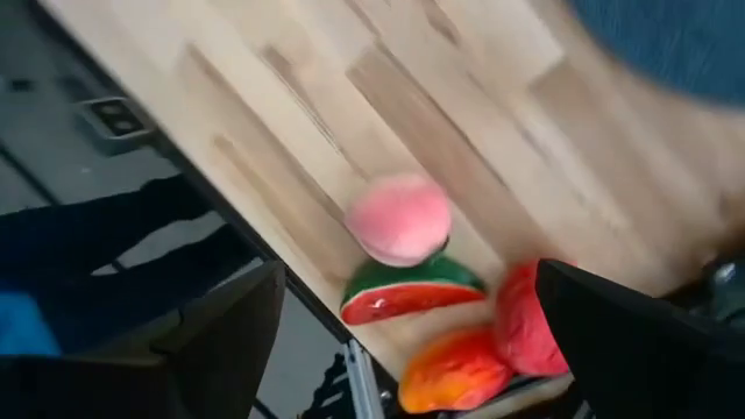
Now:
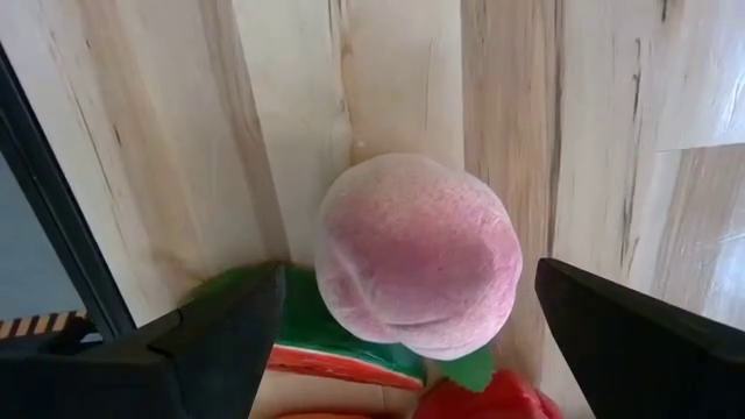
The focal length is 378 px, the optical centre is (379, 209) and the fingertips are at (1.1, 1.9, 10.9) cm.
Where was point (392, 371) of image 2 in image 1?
[459, 286]
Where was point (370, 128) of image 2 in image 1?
[367, 171]
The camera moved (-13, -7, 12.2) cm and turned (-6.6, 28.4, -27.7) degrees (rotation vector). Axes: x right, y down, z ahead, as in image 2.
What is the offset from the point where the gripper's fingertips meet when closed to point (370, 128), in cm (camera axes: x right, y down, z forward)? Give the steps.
Same point in image 1: (367, 171)
Lens distortion: small
With the camera's turn undone = (367, 171) rotated by (6.6, -28.4, 27.7) degrees = (201, 67)
Disparity in x = 201 - 370 = -169 px
Pixels from centre = 201 - 379 = -178 px
Depth = (focal length * move right - pixels from centre * move ahead) / disparity = (378 * (-13) - (-178) * 12.2) / (-169) = (-4914 - (-2171.6)) / (-169) = -2742.4 / (-169) = 16.2 cm
Right of the camera = (x - centre x) * depth / focal length = (370 - 379) * 16.2 / 378 = -0.4 cm
Down from the camera = (y - centre y) * depth / focal length = (128 - 209) * 16.2 / 378 = -3.5 cm
Offset = (right, down, depth) - fingertips = (-0.4, -3.5, 16.2) - (1.1, 1.9, 10.9) = (-1.5, -5.4, 5.3) cm
Would closing now pinch that exact spot? no
